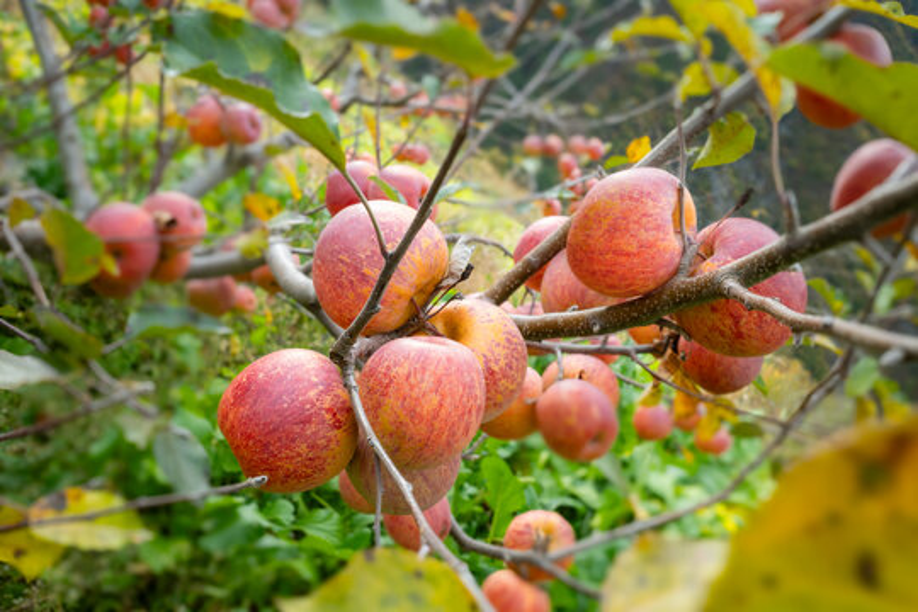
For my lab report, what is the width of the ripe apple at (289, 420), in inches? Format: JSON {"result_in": 3.2}
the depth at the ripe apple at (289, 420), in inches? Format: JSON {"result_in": 15.7}
